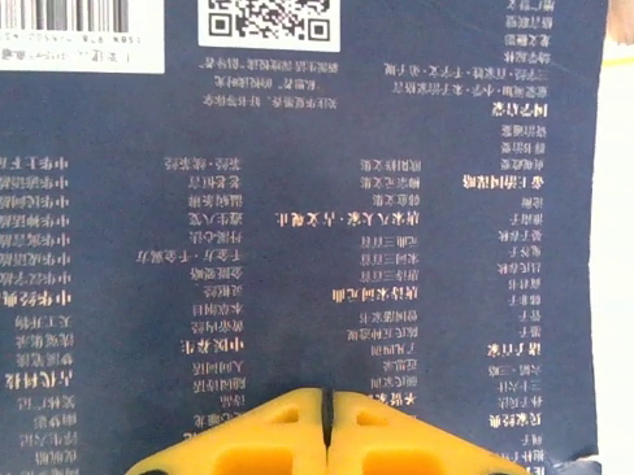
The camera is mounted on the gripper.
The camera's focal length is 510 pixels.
Prompt: how about the dark blue book @ (x=307, y=177), is it farther than 200 millimetres from the camera
Yes or no?
Response: no

Prompt: Who's farther from the camera here, the point at (x=409, y=286) or the point at (x=405, y=427)? Reply in plain English.
Response: Ranking the point at (x=409, y=286) and the point at (x=405, y=427) by depth, the farther comes out as the point at (x=409, y=286).

Prompt: how far away is the point at (x=405, y=427) from the dark blue book @ (x=307, y=177)
Reply in plain English.
Response: The direct distance between the dark blue book @ (x=307, y=177) and the point at (x=405, y=427) works out to 47 millimetres.

Prompt: So how far is the point at (x=403, y=354) from the point at (x=265, y=14)? Reply in plain English.
Response: As the crow flies, the point at (x=403, y=354) to the point at (x=265, y=14) is 70 millimetres.

Prompt: Say the depth of the point at (x=616, y=308). Reply in plain English.
Response: The point at (x=616, y=308) appears at a camera distance of 113 millimetres.

Prompt: Depth reading at the point at (x=57, y=121)? Reply in plain English.
Response: The image puts the point at (x=57, y=121) at a depth of 91 millimetres.

Prompt: I want to know how far the point at (x=403, y=354) is from the camera. Reply in plain English.
Response: The z-distance from the camera to the point at (x=403, y=354) is 100 millimetres.

